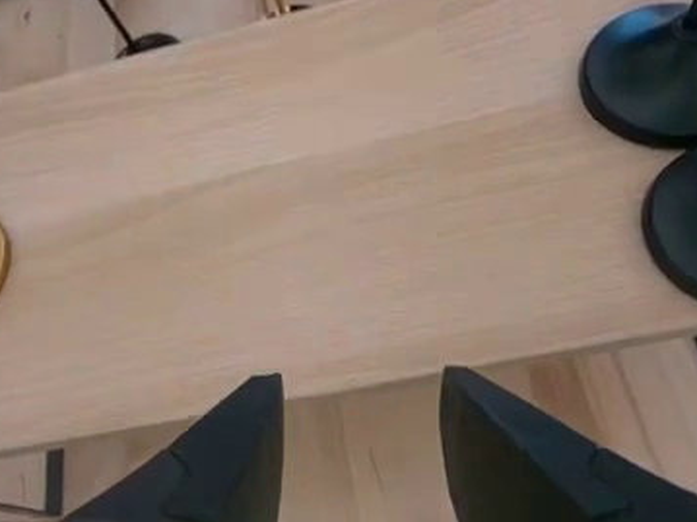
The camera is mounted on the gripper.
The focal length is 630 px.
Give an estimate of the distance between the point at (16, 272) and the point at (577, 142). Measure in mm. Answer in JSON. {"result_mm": 255}
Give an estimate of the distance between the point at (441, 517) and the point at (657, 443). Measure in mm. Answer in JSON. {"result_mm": 125}
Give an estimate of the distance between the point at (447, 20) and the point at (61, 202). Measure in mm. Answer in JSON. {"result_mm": 205}
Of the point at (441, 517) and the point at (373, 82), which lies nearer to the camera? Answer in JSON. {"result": "point at (373, 82)"}
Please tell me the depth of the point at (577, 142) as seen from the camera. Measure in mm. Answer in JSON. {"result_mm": 268}
